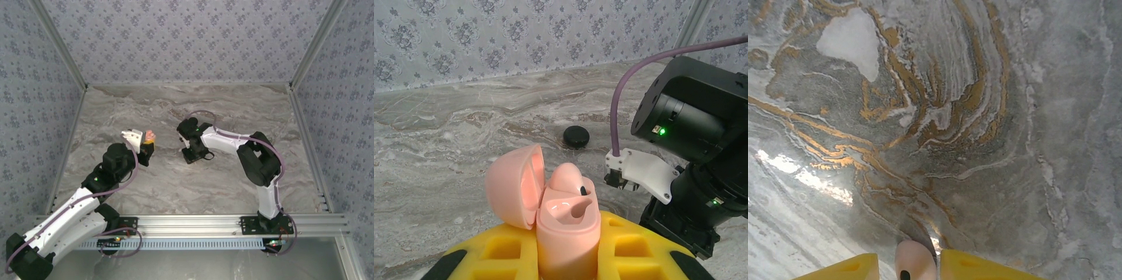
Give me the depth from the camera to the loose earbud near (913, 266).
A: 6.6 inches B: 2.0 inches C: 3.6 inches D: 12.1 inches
C
